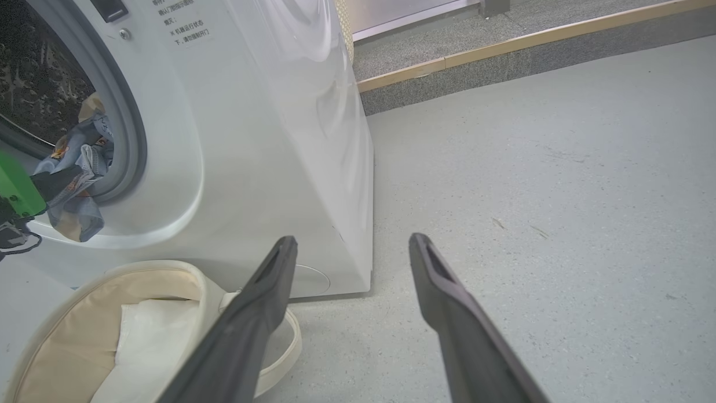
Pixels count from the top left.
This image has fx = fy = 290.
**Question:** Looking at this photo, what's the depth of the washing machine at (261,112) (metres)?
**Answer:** 0.246

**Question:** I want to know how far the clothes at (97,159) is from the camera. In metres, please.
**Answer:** 0.371

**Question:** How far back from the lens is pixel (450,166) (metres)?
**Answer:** 0.695

